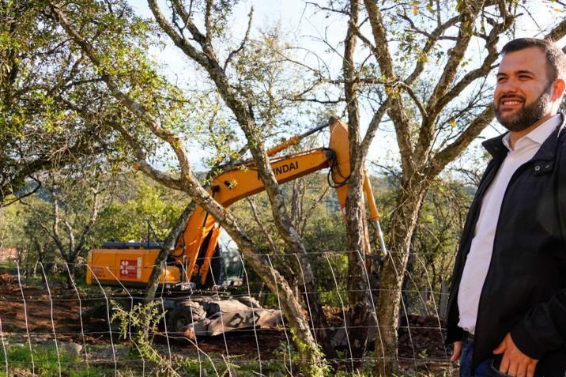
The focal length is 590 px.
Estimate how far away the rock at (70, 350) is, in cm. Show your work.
Opposite edges: (57, 346), (82, 350)
Real span: about 36.5 cm
Span in the image = sqrt((82 - 57)^2 + (350 - 346)^2) = 25 px
Depth = focal length * real span / span in the image = 590 * 36.5 / 25 = 861.4 cm
